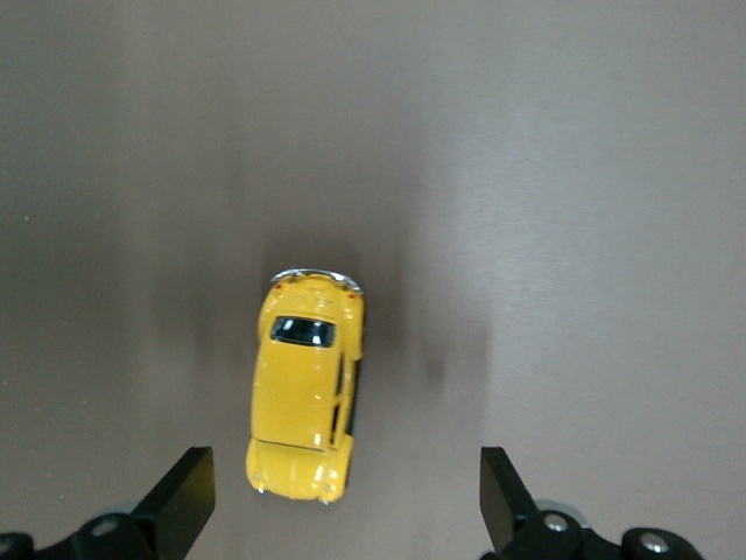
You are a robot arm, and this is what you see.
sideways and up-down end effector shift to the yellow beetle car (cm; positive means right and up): (-1.7, 3.2)
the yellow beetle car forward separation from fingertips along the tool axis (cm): 2.0
